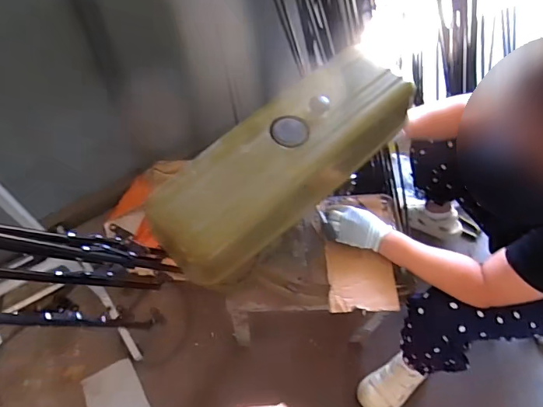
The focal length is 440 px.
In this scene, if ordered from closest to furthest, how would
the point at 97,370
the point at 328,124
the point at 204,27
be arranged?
the point at 328,124 < the point at 204,27 < the point at 97,370

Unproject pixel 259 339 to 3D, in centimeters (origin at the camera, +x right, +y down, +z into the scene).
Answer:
(-3.7, 41.2, 132.5)

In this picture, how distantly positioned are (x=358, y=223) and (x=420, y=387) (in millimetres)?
643

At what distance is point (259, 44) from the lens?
1.19 metres

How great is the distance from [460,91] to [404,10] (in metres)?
0.32

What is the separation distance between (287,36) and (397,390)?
1028 mm

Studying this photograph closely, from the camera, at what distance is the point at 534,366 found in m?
1.32

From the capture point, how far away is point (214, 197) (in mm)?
580

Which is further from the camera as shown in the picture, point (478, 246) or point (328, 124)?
point (478, 246)

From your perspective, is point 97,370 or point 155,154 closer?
point 97,370

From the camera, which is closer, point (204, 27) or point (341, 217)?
point (341, 217)

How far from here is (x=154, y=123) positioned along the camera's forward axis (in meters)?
1.32

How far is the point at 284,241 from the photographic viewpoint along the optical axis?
0.97 metres

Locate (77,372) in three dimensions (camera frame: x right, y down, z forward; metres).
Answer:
(-0.563, 0.491, 1.267)

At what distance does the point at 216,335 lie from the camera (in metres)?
1.33

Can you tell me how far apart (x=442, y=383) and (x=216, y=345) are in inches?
26.51

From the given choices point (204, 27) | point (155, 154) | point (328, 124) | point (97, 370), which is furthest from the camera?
point (155, 154)

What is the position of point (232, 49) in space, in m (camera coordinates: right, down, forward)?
(-0.106, -0.425, 1.202)

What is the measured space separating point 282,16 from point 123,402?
1.14 meters

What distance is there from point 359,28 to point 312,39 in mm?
129

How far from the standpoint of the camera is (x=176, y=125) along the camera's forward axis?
52.93 inches

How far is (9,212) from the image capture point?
0.82m

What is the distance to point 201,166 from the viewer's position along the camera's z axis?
2.020 ft
